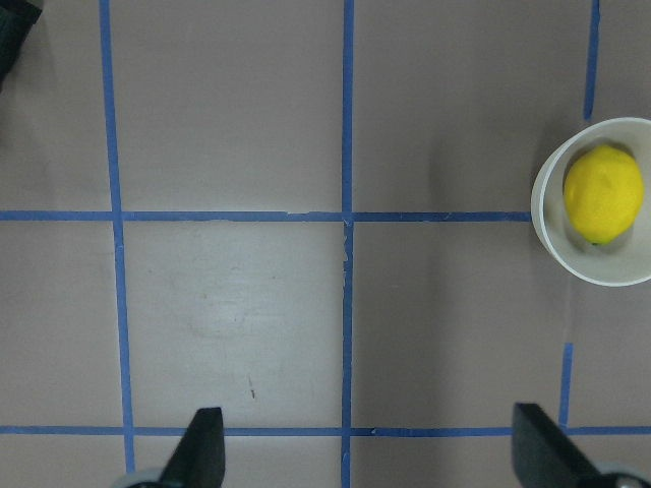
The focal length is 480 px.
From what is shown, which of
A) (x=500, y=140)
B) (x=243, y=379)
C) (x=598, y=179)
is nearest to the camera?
(x=598, y=179)

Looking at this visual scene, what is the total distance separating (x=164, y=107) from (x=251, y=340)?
0.845 feet

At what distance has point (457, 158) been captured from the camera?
483 millimetres

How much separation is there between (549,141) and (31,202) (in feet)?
1.758

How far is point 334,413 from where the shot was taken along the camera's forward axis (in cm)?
53.3

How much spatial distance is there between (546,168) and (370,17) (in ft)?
0.715

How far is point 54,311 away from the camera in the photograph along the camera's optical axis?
51.3cm

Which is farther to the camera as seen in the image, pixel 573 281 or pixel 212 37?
pixel 573 281

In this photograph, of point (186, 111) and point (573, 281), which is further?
point (573, 281)

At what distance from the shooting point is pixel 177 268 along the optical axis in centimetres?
50.3

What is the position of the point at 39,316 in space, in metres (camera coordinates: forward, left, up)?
(0.514, 0.320, -0.080)

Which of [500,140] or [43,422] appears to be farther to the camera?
[43,422]

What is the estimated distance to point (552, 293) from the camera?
0.512m

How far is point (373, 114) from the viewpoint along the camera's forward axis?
47.4 centimetres

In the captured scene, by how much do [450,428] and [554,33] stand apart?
428 mm

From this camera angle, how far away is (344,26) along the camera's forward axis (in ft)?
1.500

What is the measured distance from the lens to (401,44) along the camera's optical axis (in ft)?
1.510

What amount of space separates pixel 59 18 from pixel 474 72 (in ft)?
1.331

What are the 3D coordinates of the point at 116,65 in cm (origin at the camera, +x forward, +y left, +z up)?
(46.4, 21.3, 17.3)

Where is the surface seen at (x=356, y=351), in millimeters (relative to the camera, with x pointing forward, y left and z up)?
(520, -25, -119)

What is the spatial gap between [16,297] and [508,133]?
545mm

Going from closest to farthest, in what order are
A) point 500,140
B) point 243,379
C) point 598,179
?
point 598,179 → point 500,140 → point 243,379

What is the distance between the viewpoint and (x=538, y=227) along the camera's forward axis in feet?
1.471
